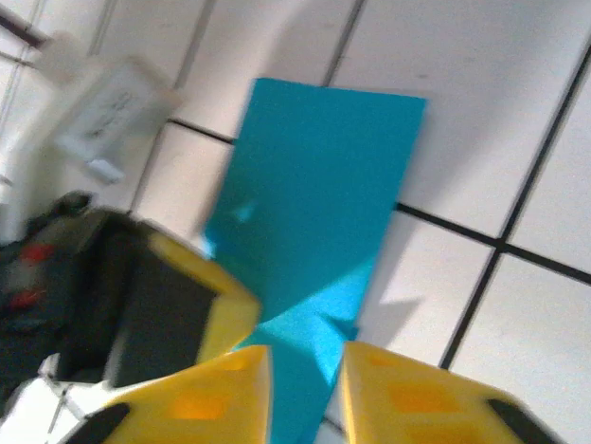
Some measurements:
Do you think point (71,210) or point (223,45) is closer to the camera? -> point (71,210)
Do you think point (25,105) or point (299,311) is closer to the camera? -> point (299,311)
Do you think point (231,61) or point (357,89) is closer to the camera? -> point (357,89)
So how far away from us is point (223,305) in this picture in cm? -> 15.7
For the log: distance between point (223,305) and point (223,45) in cm? -> 15.3
How far is point (299,311) to point (71,210) in cm? -> 11.2
